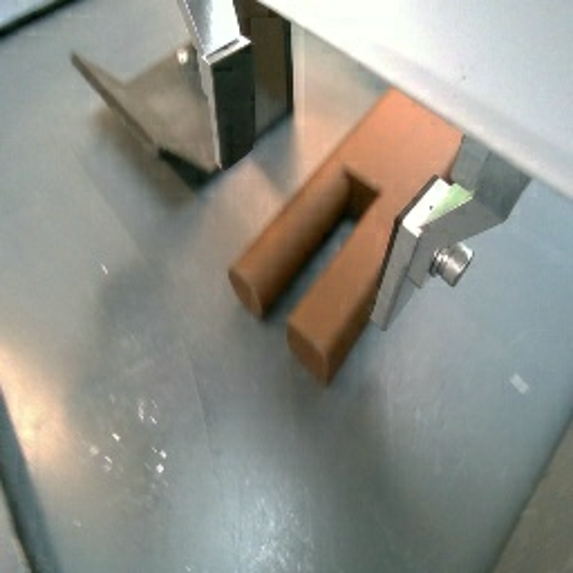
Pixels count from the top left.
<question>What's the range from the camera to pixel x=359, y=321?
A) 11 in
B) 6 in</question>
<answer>B) 6 in</answer>
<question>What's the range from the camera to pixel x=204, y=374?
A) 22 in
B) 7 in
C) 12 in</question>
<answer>B) 7 in</answer>
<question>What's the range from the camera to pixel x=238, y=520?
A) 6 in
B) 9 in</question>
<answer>A) 6 in</answer>
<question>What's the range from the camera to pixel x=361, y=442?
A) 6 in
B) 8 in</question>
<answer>A) 6 in</answer>
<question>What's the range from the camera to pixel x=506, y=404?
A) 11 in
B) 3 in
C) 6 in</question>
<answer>C) 6 in</answer>
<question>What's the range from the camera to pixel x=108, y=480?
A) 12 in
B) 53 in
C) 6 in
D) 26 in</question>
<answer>C) 6 in</answer>
